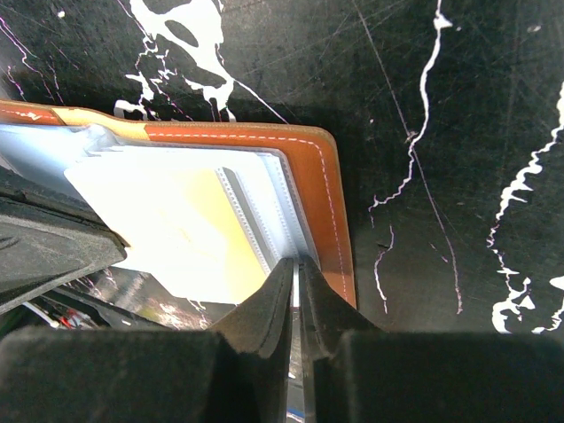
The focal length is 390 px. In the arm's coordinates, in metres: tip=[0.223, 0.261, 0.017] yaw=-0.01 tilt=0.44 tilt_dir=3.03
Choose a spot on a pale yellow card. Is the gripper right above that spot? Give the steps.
Pale yellow card: at (180, 220)
Spot straight below the gripper: (301, 252)
Gap right in the picture ≈ -0.039 m
Gap up in the picture ≈ 0.020 m
Picture right, in the arm's axes = (cos(yaw), sin(yaw)) = (cos(-0.01), sin(-0.01)) = (1.000, -0.010)
Picture up, in the arm's axes = (-sin(yaw), cos(yaw)) = (0.010, 1.000)
Move = gap right · picture right + gap up · picture up = -0.039 · (1.000, -0.010) + 0.020 · (0.010, 1.000) = (-0.039, 0.020) m
Target = tip + move = (0.223, 0.261) + (-0.039, 0.020) = (0.184, 0.281) m
Length of the move = √((-0.039)² + 0.020²) = 0.044 m
Lined up (within 0.02 m)? 0.044 ≥ 0.02, so no
